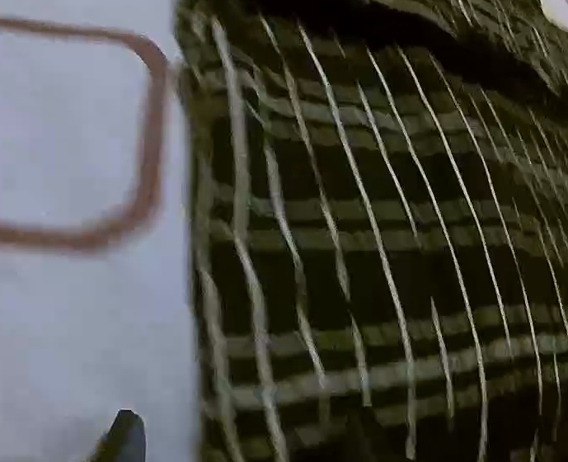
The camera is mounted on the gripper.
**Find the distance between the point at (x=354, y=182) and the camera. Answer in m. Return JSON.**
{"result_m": 0.183}

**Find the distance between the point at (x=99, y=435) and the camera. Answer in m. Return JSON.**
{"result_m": 0.113}

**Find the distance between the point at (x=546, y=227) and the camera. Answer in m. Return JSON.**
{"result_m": 0.236}

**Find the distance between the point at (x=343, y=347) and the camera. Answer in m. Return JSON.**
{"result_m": 0.148}

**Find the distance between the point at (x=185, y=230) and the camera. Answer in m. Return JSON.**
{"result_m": 0.150}

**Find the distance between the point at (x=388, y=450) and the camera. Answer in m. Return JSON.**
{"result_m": 0.095}

